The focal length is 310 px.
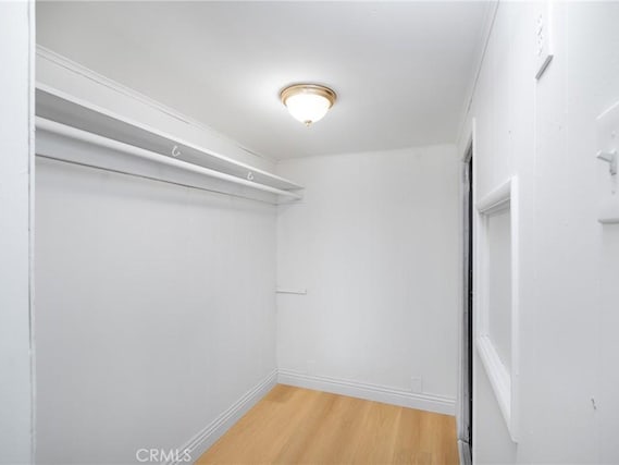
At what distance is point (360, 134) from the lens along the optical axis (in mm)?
2525

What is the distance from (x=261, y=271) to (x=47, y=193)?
1.89 meters

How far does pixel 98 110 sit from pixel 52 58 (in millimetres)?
466

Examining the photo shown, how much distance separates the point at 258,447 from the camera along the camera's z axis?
90.7 inches

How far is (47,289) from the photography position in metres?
1.41

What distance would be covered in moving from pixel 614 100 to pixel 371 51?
1219 mm

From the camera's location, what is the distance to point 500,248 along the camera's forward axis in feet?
3.54

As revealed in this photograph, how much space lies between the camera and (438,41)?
1287 millimetres

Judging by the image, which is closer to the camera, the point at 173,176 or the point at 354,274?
the point at 173,176

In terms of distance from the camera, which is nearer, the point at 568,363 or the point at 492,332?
the point at 568,363

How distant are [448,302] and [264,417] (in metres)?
1.89

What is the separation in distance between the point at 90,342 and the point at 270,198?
1.96 meters

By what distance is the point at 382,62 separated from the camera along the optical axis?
1.46 m

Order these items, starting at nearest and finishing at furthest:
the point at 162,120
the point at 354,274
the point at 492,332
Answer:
the point at 492,332 → the point at 162,120 → the point at 354,274

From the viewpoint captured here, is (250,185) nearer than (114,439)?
No

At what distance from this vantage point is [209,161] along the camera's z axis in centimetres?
210

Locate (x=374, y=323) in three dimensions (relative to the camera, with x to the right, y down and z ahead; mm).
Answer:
(636, 885, 2958)

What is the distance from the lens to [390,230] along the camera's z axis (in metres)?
2.91

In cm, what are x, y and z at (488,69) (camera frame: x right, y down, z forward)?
(68, -61, 113)

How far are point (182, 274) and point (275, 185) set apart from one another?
1285 mm

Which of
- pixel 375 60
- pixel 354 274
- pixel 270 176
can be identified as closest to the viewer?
pixel 375 60

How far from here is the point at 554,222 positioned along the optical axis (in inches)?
21.4

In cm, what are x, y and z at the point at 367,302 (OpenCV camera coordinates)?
(57, 68, 299)
